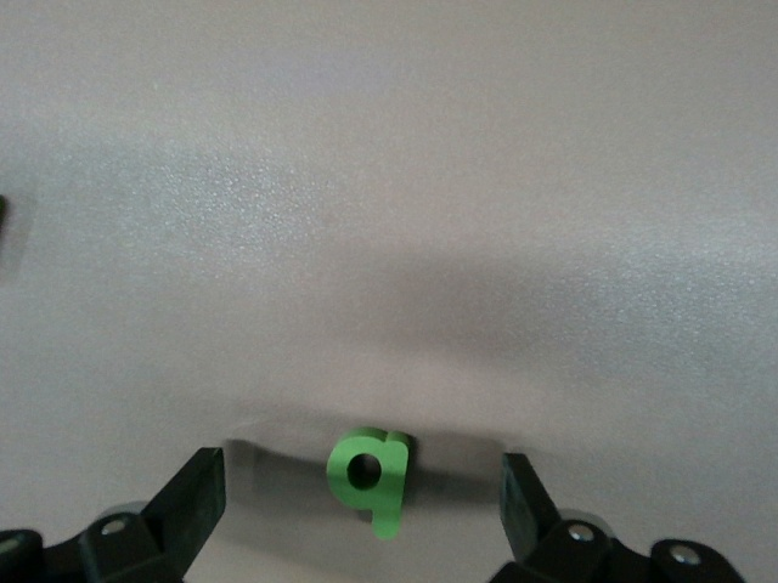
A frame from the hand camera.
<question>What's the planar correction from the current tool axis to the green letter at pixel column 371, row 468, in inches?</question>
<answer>right 0.1 and up 0.3</answer>
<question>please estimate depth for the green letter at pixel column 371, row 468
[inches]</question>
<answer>5.9</answer>
